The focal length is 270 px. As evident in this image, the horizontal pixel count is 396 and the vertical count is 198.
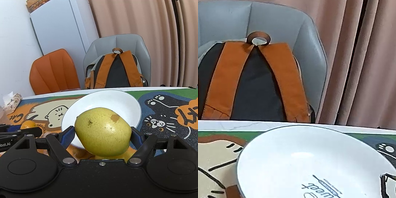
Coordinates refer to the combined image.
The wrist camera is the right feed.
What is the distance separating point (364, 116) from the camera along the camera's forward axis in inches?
74.95

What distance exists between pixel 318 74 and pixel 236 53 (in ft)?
0.768

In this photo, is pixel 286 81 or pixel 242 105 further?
pixel 286 81

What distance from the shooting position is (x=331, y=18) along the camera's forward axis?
5.019 feet

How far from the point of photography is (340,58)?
1.645 metres

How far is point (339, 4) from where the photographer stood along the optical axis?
1.482 m

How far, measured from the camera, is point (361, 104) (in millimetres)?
1840

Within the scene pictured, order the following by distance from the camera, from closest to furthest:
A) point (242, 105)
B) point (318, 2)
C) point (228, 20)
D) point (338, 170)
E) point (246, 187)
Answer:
point (246, 187) < point (338, 170) < point (242, 105) < point (228, 20) < point (318, 2)

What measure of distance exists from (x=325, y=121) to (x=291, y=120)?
3.829 feet

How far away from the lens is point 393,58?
1.735 meters

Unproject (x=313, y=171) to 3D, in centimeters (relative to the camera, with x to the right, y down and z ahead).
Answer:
(2.3, 9.7, 35.8)

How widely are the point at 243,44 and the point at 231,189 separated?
51.4cm

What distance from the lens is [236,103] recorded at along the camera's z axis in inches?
25.28

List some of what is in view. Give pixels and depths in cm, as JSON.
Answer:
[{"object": "backpack", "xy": [245, 81], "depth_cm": 67.8}, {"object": "white plate", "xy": [281, 165], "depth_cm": 34.7}]

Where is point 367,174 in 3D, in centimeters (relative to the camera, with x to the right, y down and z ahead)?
(9.9, 10.0, 35.4)

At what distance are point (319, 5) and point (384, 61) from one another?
0.570 m

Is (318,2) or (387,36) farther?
(387,36)

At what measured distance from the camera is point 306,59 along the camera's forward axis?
0.783 metres
